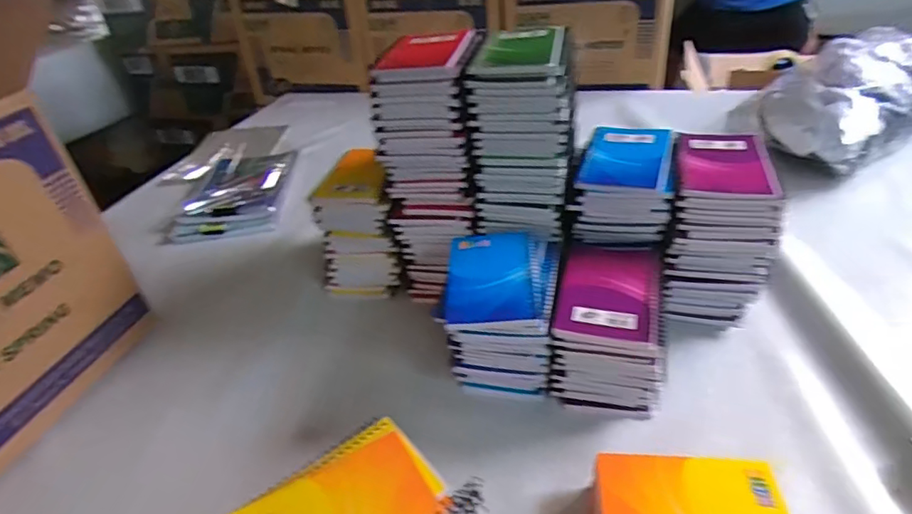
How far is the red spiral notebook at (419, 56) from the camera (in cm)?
57.9
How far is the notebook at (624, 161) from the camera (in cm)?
58.6
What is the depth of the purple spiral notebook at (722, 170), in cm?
55.8
